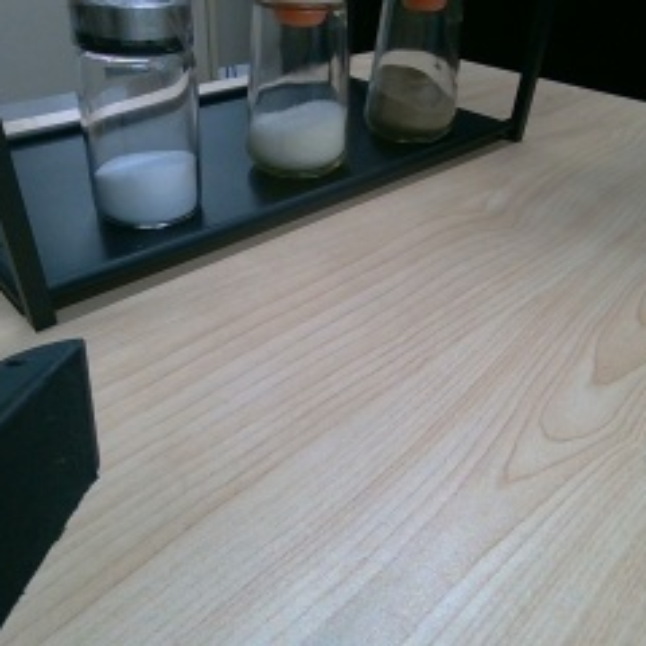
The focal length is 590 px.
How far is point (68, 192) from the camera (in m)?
0.354
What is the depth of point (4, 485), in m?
0.070
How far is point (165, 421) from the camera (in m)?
0.218
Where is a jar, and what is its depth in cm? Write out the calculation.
Location: (138, 95)
Opposite edges: (82, 117), (197, 106)
Apparent size = √((197 − 82)² + (117 − 106)²) = 116 px
Physical size ≈ 5.7 cm
Distance from the camera = focal length × physical size ÷ apparent size = 590 × 5.7 ÷ 116 = 29.0 cm
